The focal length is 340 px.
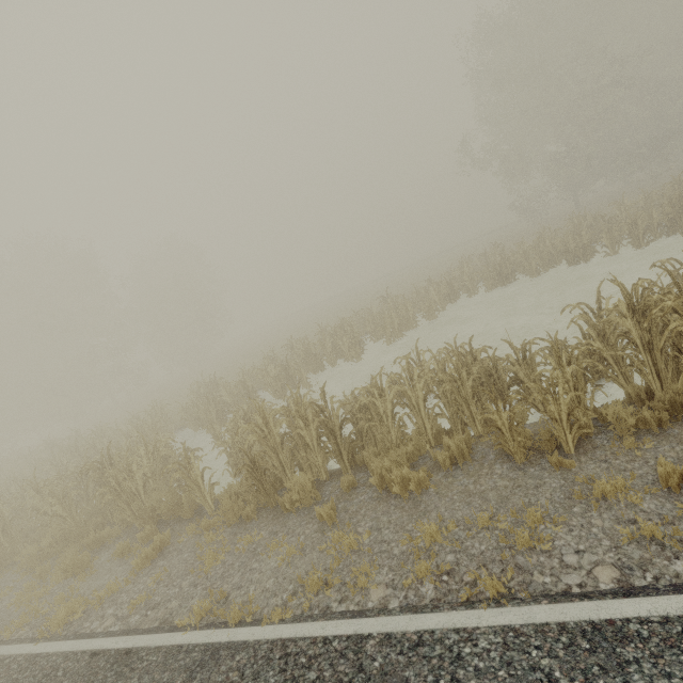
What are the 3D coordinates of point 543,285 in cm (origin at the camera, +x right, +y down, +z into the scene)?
(952, -264, 1608)

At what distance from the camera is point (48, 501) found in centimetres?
966

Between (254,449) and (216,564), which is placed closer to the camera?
(216,564)

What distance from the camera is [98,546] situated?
8.14 metres

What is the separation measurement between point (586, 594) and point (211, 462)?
11.1m

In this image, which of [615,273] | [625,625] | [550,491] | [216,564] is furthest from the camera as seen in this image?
[615,273]

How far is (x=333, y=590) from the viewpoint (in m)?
4.31

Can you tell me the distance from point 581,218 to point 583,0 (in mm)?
18260

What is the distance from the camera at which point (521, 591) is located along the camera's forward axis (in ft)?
11.1

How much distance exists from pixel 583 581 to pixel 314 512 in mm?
3973

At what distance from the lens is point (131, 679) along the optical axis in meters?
4.11

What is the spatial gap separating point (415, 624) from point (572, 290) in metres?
14.5

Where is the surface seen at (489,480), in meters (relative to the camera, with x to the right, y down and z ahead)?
(2.16, 2.03, 4.99)

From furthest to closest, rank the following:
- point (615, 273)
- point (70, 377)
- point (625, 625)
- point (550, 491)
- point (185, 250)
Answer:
point (185, 250), point (70, 377), point (615, 273), point (550, 491), point (625, 625)

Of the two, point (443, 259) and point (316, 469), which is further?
point (443, 259)

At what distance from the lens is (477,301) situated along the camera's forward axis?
18047 mm

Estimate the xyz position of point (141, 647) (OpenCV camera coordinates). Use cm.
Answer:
(-266, 407, 455)

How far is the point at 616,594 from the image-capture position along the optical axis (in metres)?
2.96

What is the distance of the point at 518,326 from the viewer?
502 inches

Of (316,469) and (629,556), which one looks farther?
(316,469)
